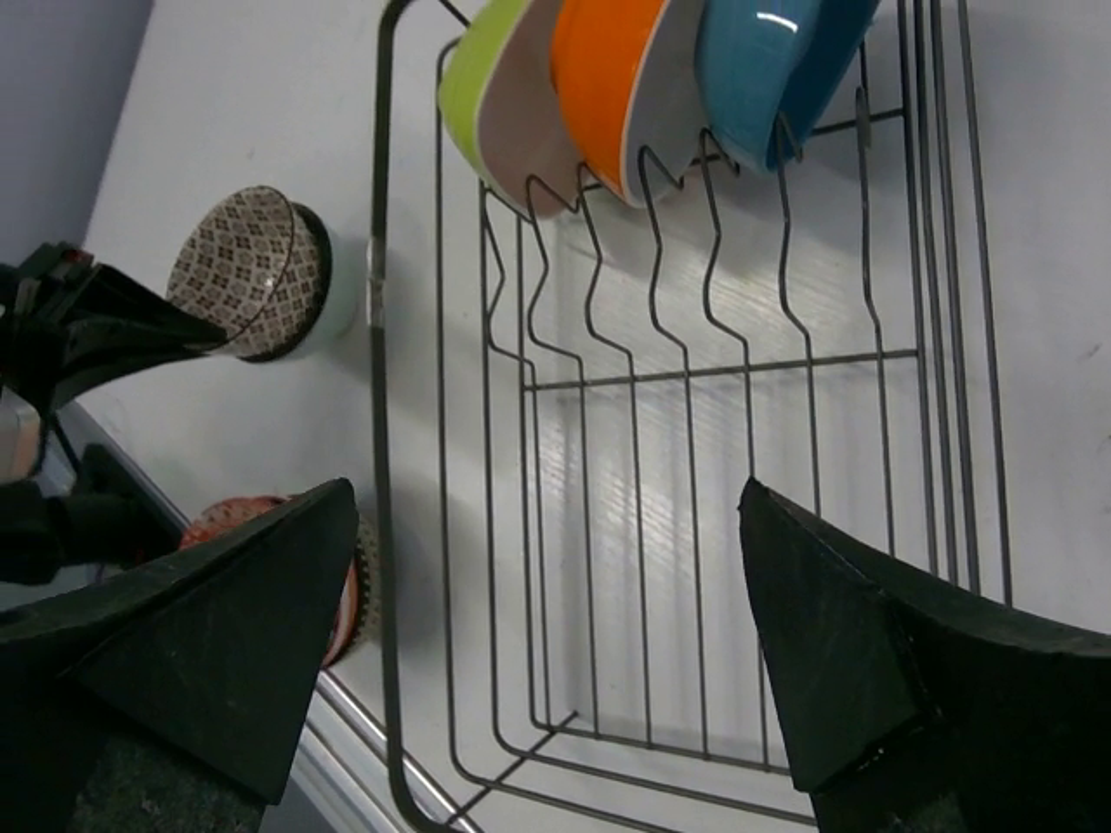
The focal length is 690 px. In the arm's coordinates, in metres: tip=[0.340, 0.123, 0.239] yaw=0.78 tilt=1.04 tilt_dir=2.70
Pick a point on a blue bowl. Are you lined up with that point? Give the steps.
Blue bowl: pixel (773, 56)
Where the gripper would land if lowered vertically: (790, 478)
Gap right in the picture ≈ 0.028 m, after correcting for the viewing angle (in raw pixels, the point is left of the landing spot)
Gap up in the picture ≈ 0.145 m
Picture right, in the arm's axes = (cos(yaw), sin(yaw)) = (cos(0.78), sin(0.78)) = (0.711, 0.703)
Picture up, in the arm's axes = (-sin(yaw), cos(yaw)) = (-0.703, 0.711)
Move = gap right × picture right + gap up × picture up = 0.028 × (0.711, 0.703) + 0.145 × (-0.703, 0.711) = (-0.082, 0.123) m
Goal = tip + move = (0.340, 0.123) + (-0.082, 0.123) = (0.258, 0.246) m
Distance to move = √((-0.082)² + 0.123²) = 0.148 m
Lined up (within 0.02 m)? 0.148 ≥ 0.02, so no
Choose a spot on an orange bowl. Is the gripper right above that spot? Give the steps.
Orange bowl: pixel (622, 52)
Where the gripper would land if lowered vertically: (790, 478)
Gap right in the picture ≈ -0.025 m
Gap up in the picture ≈ 0.160 m
Picture right, in the arm's axes = (cos(yaw), sin(yaw)) = (cos(0.78), sin(0.78)) = (0.711, 0.703)
Picture up, in the arm's axes = (-sin(yaw), cos(yaw)) = (-0.703, 0.711)
Move = gap right × picture right + gap up × picture up = -0.025 × (0.711, 0.703) + 0.160 × (-0.703, 0.711) = (-0.130, 0.096) m
Goal = tip + move = (0.340, 0.123) + (-0.130, 0.096) = (0.210, 0.219) m
Distance to move = √((-0.130)² + 0.096²) = 0.162 m
Lined up (within 0.02 m)? 0.162 ≥ 0.02, so no
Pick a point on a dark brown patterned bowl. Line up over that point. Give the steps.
Dark brown patterned bowl: pixel (252, 269)
Where the gripper would land if lowered vertically: (790, 478)
Gap right in the picture ≈ -0.330 m
Gap up in the picture ≈ 0.138 m
Picture right, in the arm's axes = (cos(yaw), sin(yaw)) = (cos(0.78), sin(0.78)) = (0.711, 0.703)
Picture up, in the arm's axes = (-sin(yaw), cos(yaw)) = (-0.703, 0.711)
Move = gap right × picture right + gap up × picture up = -0.330 × (0.711, 0.703) + 0.138 × (-0.703, 0.711) = (-0.332, -0.134) m
Goal = tip + move = (0.340, 0.123) + (-0.332, -0.134) = (0.008, -0.011) m
Distance to move = √((-0.332)² + (-0.134)²) = 0.358 m
Lined up before moving (within 0.02 m)? 0.358 ≥ 0.02, so no
